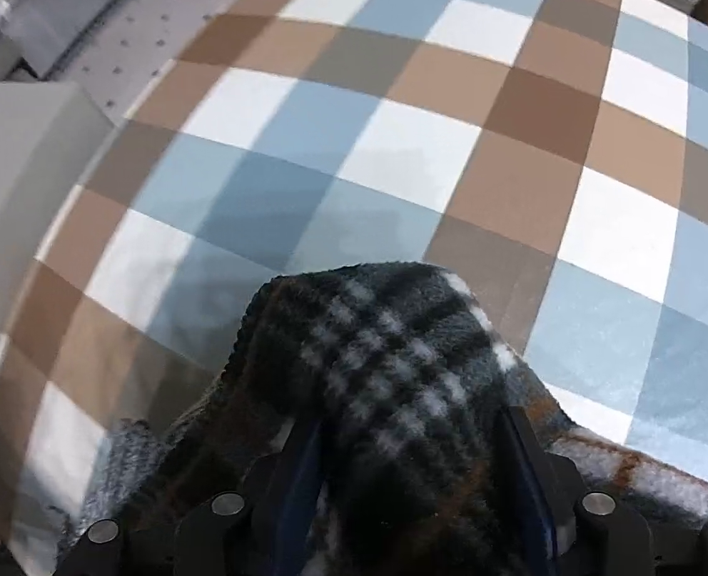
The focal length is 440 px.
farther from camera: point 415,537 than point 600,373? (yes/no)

No.

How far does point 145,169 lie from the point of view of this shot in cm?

28.0 cm.

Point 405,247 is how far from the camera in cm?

23.1 cm.

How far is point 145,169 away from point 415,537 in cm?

28.6 cm.

